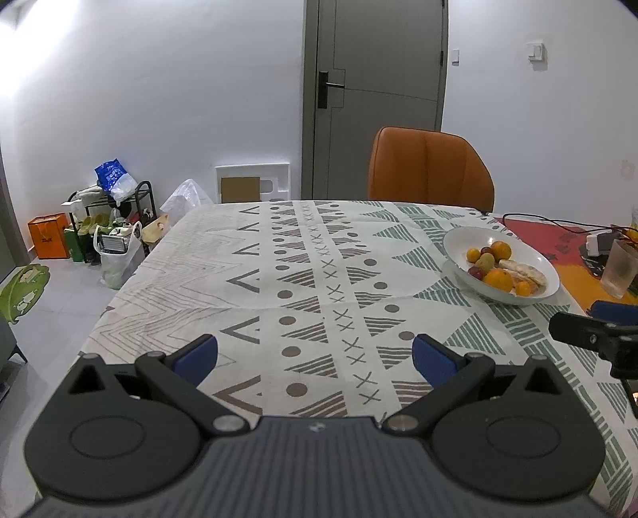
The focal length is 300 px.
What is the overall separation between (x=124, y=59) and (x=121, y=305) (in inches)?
72.84

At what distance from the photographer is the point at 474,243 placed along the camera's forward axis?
455 mm

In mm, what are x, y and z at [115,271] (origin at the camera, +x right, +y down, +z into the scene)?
(-1178, 31, 1453)

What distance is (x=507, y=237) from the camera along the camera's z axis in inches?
17.75

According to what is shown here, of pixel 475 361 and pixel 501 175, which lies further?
pixel 501 175

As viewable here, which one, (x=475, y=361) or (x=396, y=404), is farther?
(x=396, y=404)

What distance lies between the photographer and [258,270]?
39.1 cm

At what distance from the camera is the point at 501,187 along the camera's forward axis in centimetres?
117.1

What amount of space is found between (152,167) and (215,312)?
1732 millimetres

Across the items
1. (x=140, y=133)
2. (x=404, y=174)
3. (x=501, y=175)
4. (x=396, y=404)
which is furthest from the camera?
(x=140, y=133)

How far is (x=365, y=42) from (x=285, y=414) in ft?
6.05

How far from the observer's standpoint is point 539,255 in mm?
402

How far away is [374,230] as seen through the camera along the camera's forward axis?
51.5cm

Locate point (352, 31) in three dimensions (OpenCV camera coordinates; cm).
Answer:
(20.5, -135.5, 130.9)

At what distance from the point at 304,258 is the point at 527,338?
32.3 cm

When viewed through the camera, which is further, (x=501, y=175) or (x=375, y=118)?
(x=375, y=118)

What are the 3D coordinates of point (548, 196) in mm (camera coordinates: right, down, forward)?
(901, -269, 868)

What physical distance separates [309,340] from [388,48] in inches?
70.53

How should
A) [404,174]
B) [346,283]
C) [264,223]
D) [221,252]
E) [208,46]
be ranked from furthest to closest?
[208,46] → [404,174] → [264,223] → [221,252] → [346,283]

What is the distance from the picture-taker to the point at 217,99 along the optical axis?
4.796 ft

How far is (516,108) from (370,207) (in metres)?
1.01

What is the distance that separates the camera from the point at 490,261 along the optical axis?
40.2 cm

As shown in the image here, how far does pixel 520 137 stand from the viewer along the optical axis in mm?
967
